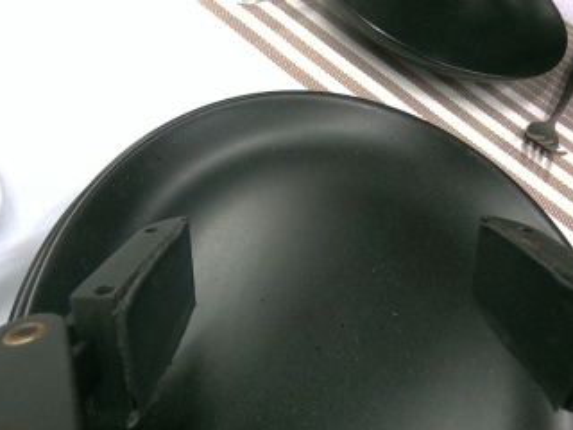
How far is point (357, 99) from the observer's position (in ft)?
0.622

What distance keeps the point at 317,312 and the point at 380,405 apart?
40mm

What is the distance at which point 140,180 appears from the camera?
14.8 centimetres

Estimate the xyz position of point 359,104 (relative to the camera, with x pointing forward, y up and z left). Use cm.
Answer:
(18.9, 5.4, -3.5)

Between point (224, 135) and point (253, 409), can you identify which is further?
point (224, 135)

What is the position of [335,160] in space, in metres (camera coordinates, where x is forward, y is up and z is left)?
(0.185, 0.026, -0.024)

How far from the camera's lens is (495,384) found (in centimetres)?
14.9

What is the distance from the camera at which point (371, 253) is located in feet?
0.554

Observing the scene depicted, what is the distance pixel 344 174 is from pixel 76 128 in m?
0.131

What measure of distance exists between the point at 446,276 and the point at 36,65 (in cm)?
22.9

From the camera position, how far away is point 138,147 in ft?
0.494

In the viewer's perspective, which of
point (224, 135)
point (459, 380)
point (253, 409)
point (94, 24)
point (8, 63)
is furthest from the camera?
point (94, 24)

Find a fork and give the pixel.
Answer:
[559, 103]

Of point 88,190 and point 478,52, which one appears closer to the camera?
point 88,190

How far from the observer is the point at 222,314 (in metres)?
0.143

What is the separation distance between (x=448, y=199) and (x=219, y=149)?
110mm

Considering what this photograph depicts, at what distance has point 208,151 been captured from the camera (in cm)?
16.7

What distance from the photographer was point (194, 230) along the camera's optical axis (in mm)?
157
